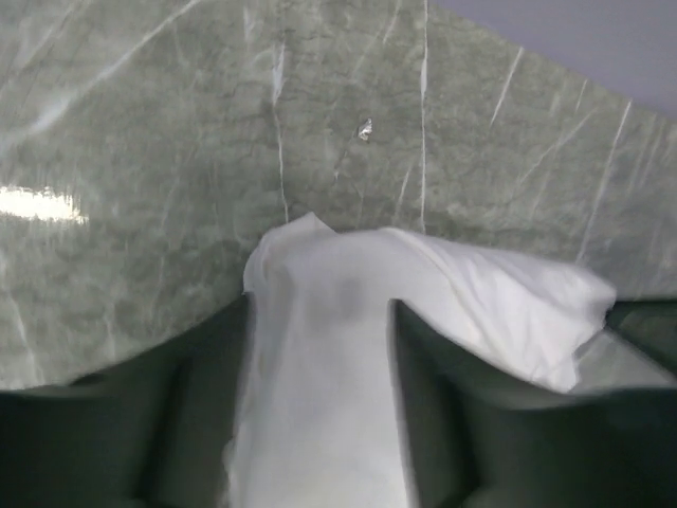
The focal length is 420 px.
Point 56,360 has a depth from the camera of seven inches.
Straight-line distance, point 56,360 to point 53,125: four inches.
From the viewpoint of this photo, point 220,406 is four inches away.
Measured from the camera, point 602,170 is fourteen inches away.
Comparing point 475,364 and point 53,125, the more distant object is point 53,125.
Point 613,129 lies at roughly fourteen inches from the camera.
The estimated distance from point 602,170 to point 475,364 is fourteen inches.
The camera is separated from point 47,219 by seven inches.
